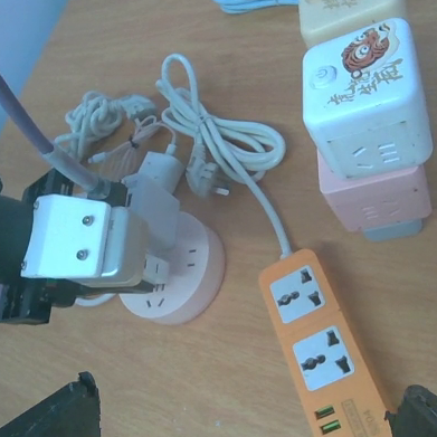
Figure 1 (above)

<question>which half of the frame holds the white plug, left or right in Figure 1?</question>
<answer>Right.</answer>
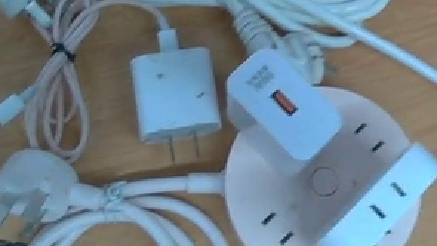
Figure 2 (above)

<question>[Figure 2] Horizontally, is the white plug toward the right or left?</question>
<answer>Right.</answer>
